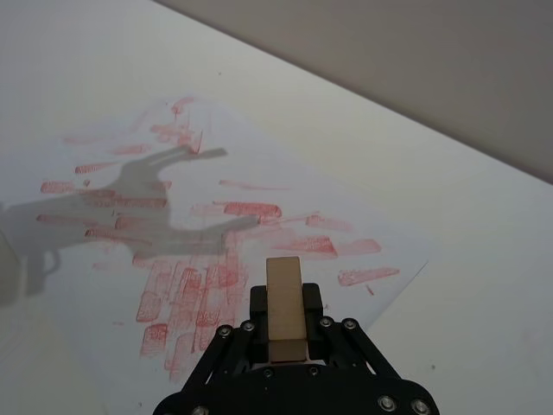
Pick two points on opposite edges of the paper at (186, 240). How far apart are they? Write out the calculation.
Real span: about 20.6 cm
Edge pixels: (45, 296), (333, 182)
Span in pixels = sqrt((333 - 45)^2 + (296 - 182)^2) = 310 px
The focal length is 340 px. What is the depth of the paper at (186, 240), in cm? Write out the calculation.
Depth = focal length * real span / span in pixels = 340 * 20.6 / 310 = 22.6 cm
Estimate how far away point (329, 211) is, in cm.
25.0
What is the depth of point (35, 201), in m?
0.239
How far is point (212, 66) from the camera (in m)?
0.393
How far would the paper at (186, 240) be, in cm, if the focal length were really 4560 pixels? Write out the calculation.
Depth = focal length * real span / span in pixels = 4560 * 20.6 / 310 = 303.0 cm
